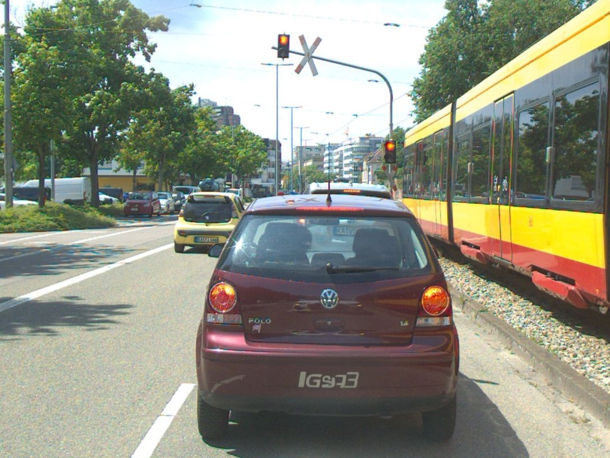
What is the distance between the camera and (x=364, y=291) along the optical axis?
17.0 feet

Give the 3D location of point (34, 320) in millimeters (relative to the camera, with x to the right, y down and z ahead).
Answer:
(-3110, 1002, 10536)

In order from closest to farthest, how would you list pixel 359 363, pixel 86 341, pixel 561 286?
1. pixel 359 363
2. pixel 86 341
3. pixel 561 286

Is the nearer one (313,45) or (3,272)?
(3,272)

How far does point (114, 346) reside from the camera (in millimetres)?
8822

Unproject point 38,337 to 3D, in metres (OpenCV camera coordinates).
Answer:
(-2.73, 1.05, 9.37)

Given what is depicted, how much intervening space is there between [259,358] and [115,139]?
4685cm

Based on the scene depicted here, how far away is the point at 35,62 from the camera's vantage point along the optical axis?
129ft

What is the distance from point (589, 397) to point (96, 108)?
44778mm

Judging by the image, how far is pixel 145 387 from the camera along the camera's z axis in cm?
707

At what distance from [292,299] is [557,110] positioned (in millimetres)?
6933

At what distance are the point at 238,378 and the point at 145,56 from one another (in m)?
48.1

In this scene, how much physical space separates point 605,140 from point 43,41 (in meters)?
36.3

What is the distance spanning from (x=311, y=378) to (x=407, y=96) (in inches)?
2980

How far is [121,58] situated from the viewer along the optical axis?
169 feet

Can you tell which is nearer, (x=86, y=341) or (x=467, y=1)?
(x=86, y=341)

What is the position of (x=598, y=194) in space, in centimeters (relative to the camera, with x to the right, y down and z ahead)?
(301, -34, 916)

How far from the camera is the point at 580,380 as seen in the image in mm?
7088

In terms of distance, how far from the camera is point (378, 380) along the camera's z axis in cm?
514

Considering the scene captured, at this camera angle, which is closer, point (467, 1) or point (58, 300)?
point (58, 300)

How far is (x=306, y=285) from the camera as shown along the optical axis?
16.8ft

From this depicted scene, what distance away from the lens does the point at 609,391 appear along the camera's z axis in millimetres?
6595

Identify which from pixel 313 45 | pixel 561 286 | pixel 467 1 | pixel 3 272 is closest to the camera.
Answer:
pixel 561 286
